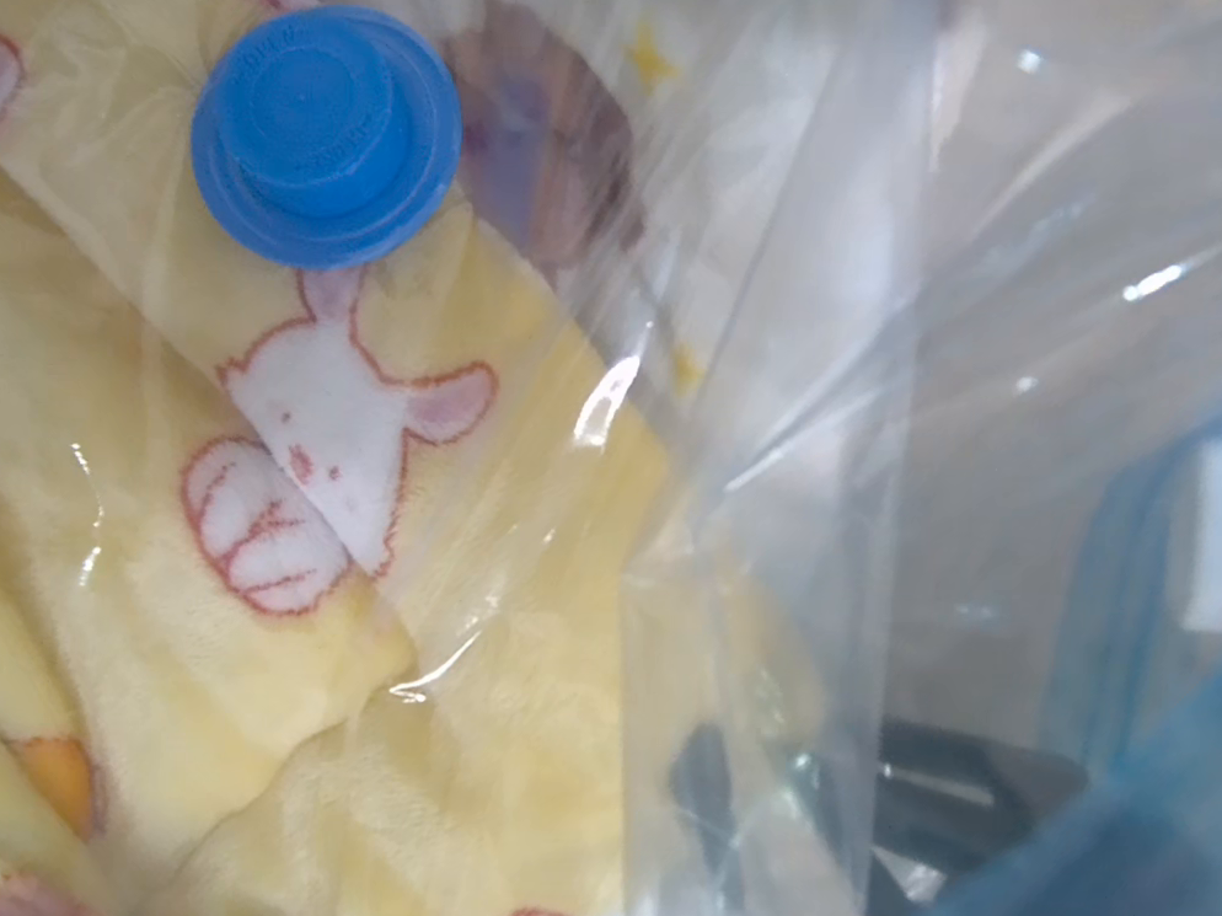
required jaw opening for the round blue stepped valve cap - 0.05 meters
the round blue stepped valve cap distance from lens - 0.15 meters
